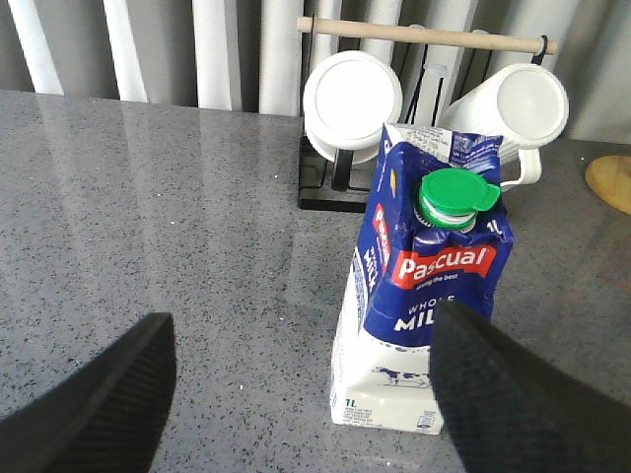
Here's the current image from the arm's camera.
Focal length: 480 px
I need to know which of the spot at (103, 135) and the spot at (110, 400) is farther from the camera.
spot at (103, 135)
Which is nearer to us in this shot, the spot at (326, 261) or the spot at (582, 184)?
spot at (326, 261)
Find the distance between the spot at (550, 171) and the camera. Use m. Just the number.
0.628
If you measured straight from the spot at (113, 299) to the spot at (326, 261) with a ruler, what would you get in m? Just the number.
0.188
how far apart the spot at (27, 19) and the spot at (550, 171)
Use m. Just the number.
0.681
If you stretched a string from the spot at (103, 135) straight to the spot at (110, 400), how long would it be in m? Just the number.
0.577
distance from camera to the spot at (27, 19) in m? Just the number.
0.594
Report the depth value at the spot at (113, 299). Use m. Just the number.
0.404
